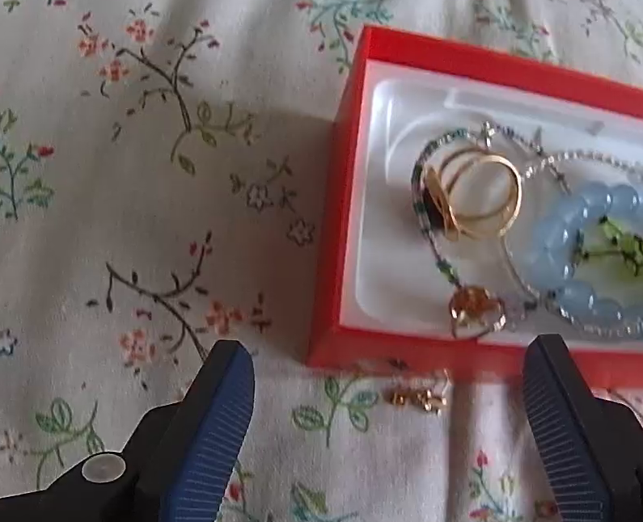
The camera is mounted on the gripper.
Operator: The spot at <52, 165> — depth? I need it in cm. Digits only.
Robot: 18.6
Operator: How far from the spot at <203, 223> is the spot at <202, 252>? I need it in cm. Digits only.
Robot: 1.0
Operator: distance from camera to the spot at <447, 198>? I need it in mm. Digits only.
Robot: 156
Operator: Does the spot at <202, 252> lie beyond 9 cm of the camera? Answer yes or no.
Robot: Yes.
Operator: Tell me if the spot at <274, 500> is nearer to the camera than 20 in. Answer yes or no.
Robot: Yes.
